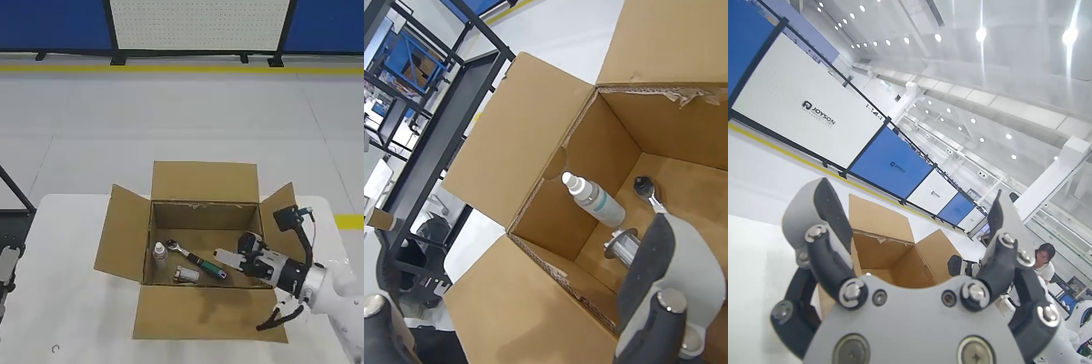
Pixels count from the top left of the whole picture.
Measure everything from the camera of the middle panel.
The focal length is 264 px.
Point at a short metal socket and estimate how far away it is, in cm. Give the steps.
Location: (620, 245)
Edge pixels: (616, 258), (630, 229)
Size in the image = sqrt((630 - 616)**2 + (258 - 229)**2) = 32 px
Real size ~ 4.5 cm
Distance from the camera = focal length * real size / size in the image = 264 * 4.5 / 32 = 37.1 cm
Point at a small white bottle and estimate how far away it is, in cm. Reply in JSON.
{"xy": [596, 198], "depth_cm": 35.5}
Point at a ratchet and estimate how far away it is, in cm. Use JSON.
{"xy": [647, 191], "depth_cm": 39.0}
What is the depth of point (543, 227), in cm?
38.0
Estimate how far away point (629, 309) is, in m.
0.083
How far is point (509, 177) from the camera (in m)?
0.355
